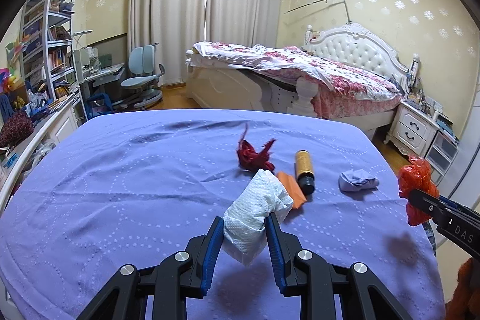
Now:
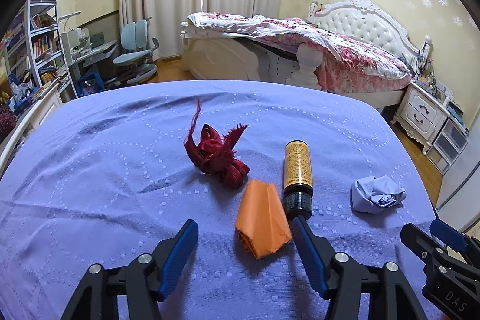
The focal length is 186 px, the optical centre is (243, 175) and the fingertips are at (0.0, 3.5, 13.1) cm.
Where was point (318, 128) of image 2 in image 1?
[315, 144]
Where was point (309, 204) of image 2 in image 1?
[313, 183]
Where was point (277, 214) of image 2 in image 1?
[296, 189]
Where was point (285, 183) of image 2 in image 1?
[298, 174]
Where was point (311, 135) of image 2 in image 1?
[311, 149]
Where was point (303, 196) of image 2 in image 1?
[309, 179]
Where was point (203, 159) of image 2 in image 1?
[246, 161]
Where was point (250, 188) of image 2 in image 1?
[278, 176]
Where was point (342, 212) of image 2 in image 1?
[334, 192]
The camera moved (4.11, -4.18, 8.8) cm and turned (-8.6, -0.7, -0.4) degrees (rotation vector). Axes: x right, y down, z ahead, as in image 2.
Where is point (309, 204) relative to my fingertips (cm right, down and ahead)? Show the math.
Match in image 1: (313, 183)
Lens distortion: small
Without the rotation = (313, 183) rotated by (8.6, 0.7, 0.4) degrees = (316, 155)
Disparity in y = 155 - 204 = -49 px
Pixels from centre = 155 - 175 = -20 px
Depth = (focal length × move down - pixels from centre × move ahead) / disparity = (186 × (-4.18) - (-20) × 8.8) / (-49) = (-777.48 - (-176)) / (-49) = -601.48 / (-49) = 12.3 cm
Right of the camera ≈ 4.6 cm
Down from the camera ≈ 2.0 cm
From the fingertips = (right, down, depth) - fingertips = (4.6, 2.0, 12.3) - (0.0, 3.5, 13.1) = (4.6, -1.5, -0.8) cm
Would closing now pinch that exact spot? maybe
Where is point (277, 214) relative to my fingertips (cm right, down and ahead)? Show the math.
Match in image 1: (296, 189)
Lens distortion: small
Without the rotation = (296, 189) rotated by (8.6, 0.7, 0.4) degrees = (298, 161)
Disparity in y = 161 - 214 = -53 px
Pixels from centre = 161 - 175 = -14 px
Depth = (focal length × move down - pixels from centre × move ahead) / disparity = (186 × (-4.18) - (-14) × 8.8) / (-53) = (-777.48 - (-123.2)) / (-53) = -654.28 / (-53) = 12.3 cm
Right of the camera = (x - centre x) × depth / focal length = (277 - 243) × 12.3 / 186 = 2.2 cm
Down from the camera = (y - centre y) × depth / focal length = (214 - 175) × 12.3 / 186 = 2.6 cm
From the fingertips = (right, down, depth) - fingertips = (2.2, 2.6, 12.3) - (0.0, 3.5, 13.1) = (2.2, -0.9, -0.8) cm
Would closing now pinch that exact spot? maybe
